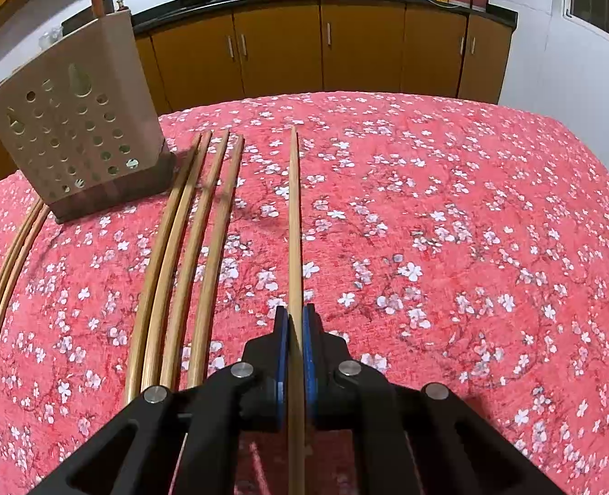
Operator: How far away does point (x=494, y=235) sit from the point where this was shot in cm? Tell me briefly.
Robot: Maybe 15.9cm.
Operator: What's the camera's distance to point (x=310, y=454) in cm? Tell me briefly.
Robot: 9.2cm or so.
Operator: Need to know the nearer one: point (x=304, y=198) or point (x=406, y=335). Tell me briefly.
Robot: Looks like point (x=406, y=335).
Operator: Point (x=131, y=137) and point (x=317, y=94): which of them is farther from the lens? Tell me briefly.
Robot: It would be point (x=317, y=94).
Operator: Are the camera and point (x=362, y=342) separated by more than 30cm?
Robot: No
Operator: how far is point (x=317, y=94) from point (x=406, y=335) in real life
[cm] Tell me briefly.
Robot: Estimated: 29.0cm.
Operator: how far is it point (x=131, y=137) to point (x=362, y=342)
[cm] Tell me briefly.
Robot: They're about 19.6cm apart.
